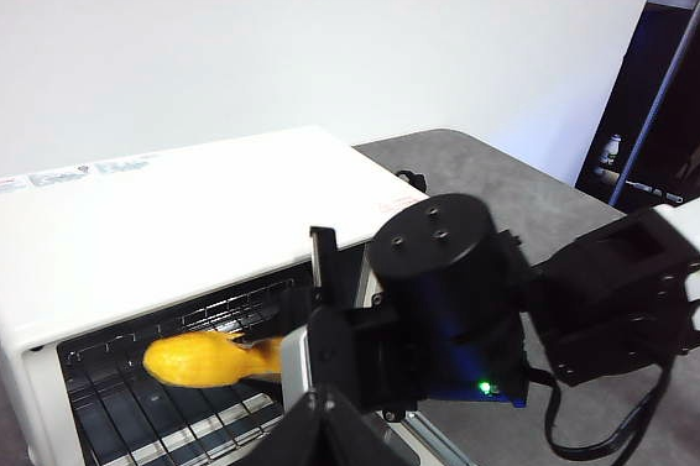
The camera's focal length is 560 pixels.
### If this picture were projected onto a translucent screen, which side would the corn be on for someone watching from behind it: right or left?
right

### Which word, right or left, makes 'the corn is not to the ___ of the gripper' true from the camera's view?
right

